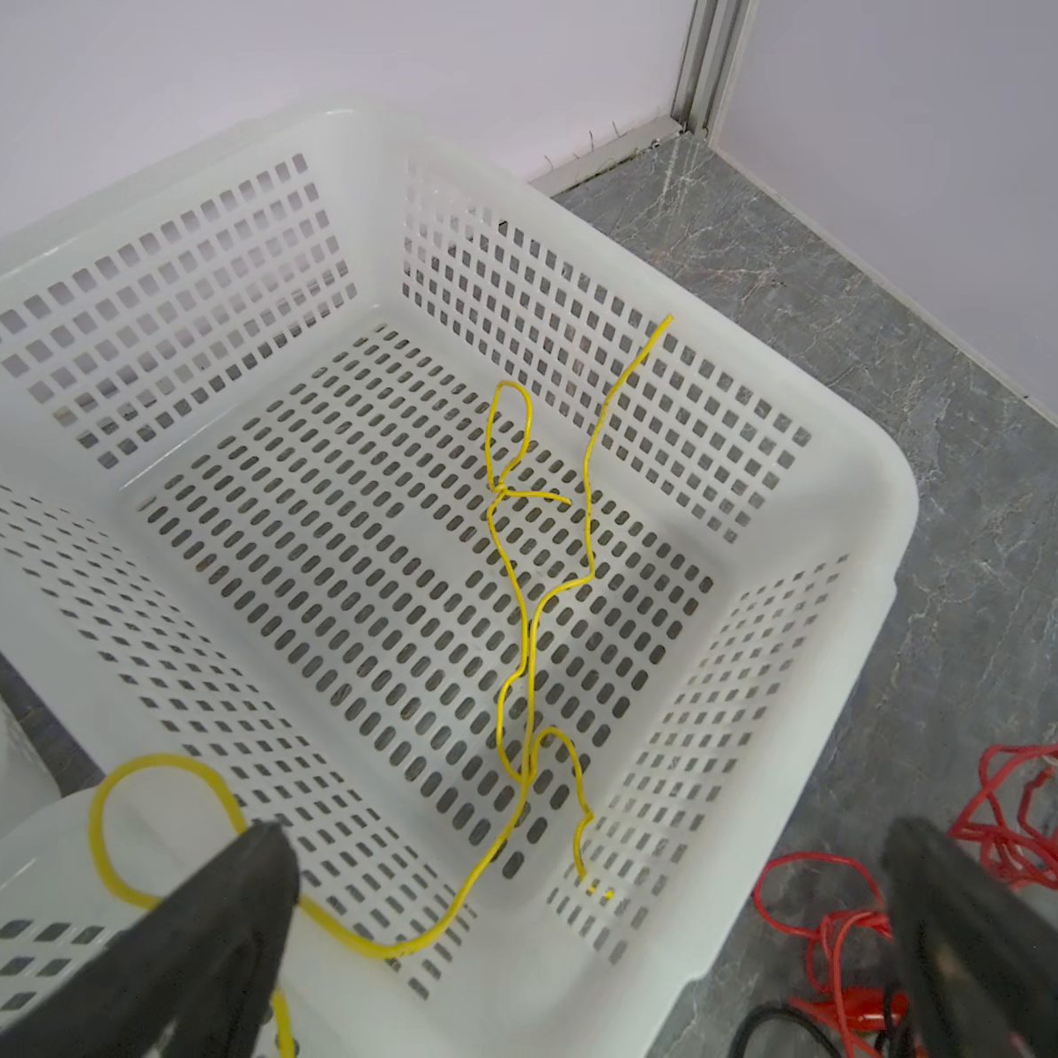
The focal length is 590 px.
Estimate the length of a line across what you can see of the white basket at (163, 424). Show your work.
Actual span ≈ 35.5 cm
Opposite edges: (140, 175), (740, 903)
Apparent span = √((740 - 140)² + (903 - 175)²) = 943 px
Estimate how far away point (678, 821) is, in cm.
19.7
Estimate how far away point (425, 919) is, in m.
0.205
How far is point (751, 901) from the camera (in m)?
0.264
